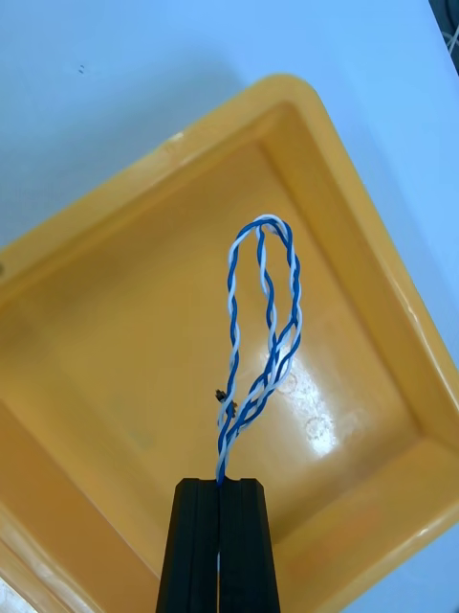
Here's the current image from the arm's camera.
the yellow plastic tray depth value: 28.6 centimetres
